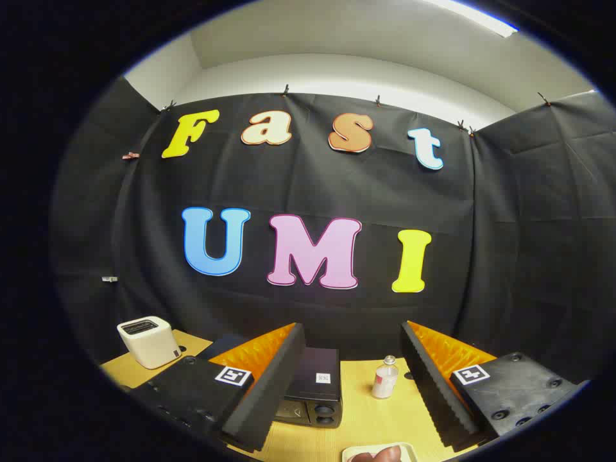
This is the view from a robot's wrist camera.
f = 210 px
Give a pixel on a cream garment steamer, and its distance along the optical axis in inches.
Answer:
No cream garment steamer in view, so I can't say.
